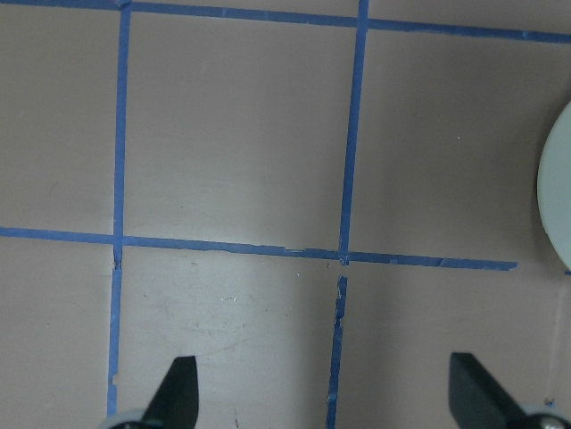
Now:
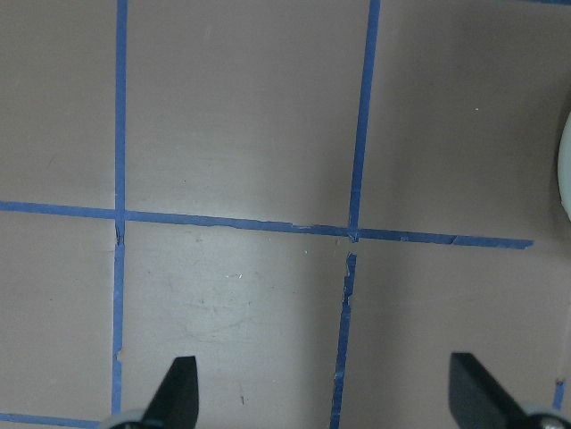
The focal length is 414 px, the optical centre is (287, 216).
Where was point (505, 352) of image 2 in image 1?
[494, 372]
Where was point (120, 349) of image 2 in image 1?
[116, 372]
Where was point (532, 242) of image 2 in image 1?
[516, 264]
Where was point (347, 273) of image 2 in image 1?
[338, 296]
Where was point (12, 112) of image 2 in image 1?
[16, 141]
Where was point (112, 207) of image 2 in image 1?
[111, 233]
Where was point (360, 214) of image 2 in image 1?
[350, 238]
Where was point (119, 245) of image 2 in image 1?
[117, 269]
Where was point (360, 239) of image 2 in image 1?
[351, 262]
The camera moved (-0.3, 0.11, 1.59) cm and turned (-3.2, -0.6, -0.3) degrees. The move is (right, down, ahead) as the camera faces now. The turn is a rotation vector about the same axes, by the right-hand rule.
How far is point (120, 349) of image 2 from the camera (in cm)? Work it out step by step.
Same point in image 1: (116, 372)
Lens distortion: small
With the camera's turn undone = (116, 372) rotated by (3.2, 0.6, 0.3) degrees = (124, 345)
Shift in x = 124 - 120 = 4 px, too small to triangulate
Depth by eye ≈ 44.6 cm
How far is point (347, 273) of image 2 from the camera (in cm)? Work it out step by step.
Same point in image 1: (338, 296)
Lens distortion: small
With the camera's turn undone = (338, 296) rotated by (3.2, 0.6, 0.3) degrees = (342, 273)
Shift in x = 342 - 347 = -5 px, too small to triangulate
Depth by eye ≈ 43.1 cm
